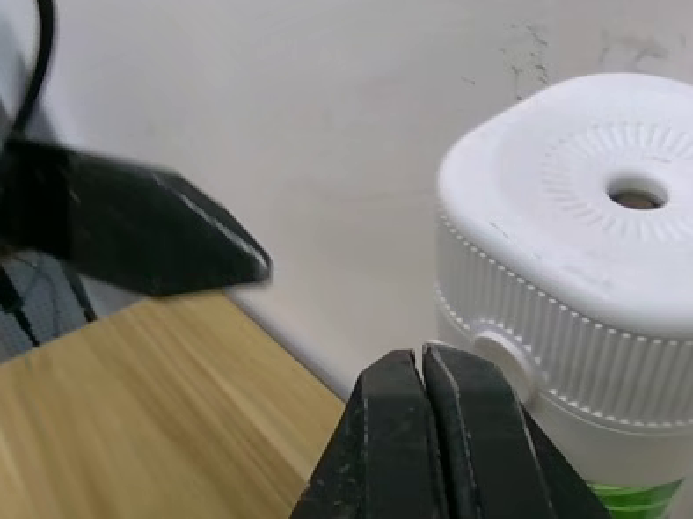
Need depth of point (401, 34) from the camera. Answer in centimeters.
25.2 centimeters

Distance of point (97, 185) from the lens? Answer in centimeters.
14.7 centimeters

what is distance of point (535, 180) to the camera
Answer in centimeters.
11.1 centimeters

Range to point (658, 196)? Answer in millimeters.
111 millimeters

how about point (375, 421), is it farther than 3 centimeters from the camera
Yes

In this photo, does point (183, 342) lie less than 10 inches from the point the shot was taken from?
No

